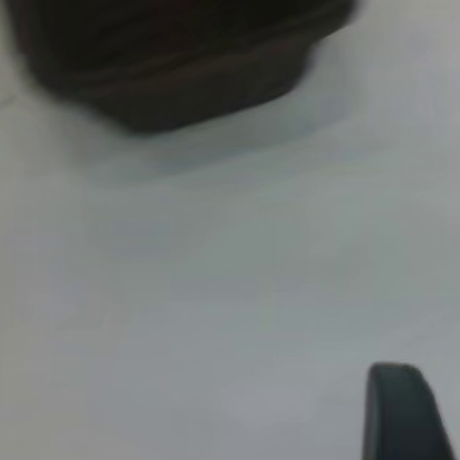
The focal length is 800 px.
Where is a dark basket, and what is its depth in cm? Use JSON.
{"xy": [171, 15], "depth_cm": 55.6}
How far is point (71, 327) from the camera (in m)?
0.464
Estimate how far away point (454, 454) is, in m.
0.423
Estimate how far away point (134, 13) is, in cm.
55.7
